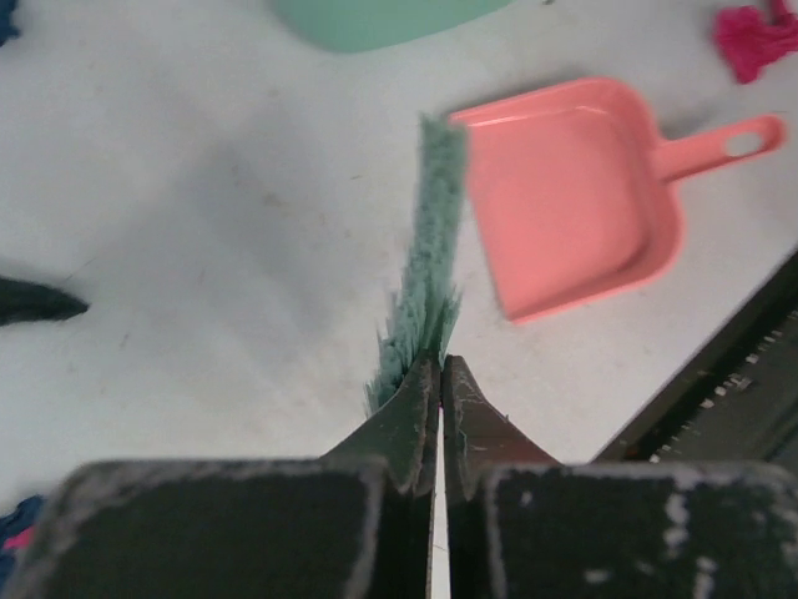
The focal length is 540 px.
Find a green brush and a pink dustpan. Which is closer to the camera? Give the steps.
Green brush: pixel (423, 315), depth ≈ 15.3 cm
Pink dustpan: pixel (577, 169), depth ≈ 36.7 cm
Compare the depths: 15.3 < 36.7
Closer: green brush
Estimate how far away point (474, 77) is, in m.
0.365
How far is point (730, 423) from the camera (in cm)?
36.8
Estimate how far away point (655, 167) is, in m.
0.350
